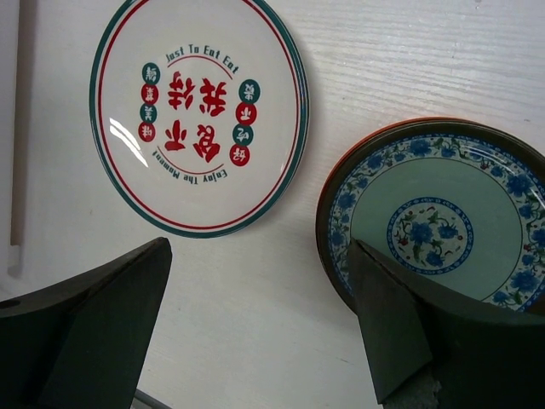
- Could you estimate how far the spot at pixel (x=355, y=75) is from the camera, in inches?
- Roughly 9.2 in from the viewpoint.
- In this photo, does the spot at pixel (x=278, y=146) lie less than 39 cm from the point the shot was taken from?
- yes
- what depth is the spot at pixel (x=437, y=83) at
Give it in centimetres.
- About 21.6 cm from the camera.
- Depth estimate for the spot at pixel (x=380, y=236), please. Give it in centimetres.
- Estimated at 23.6 cm.
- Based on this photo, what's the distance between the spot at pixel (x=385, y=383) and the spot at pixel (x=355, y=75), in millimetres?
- Around 199 mm, point to point.
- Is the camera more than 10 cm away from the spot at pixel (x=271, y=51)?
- yes
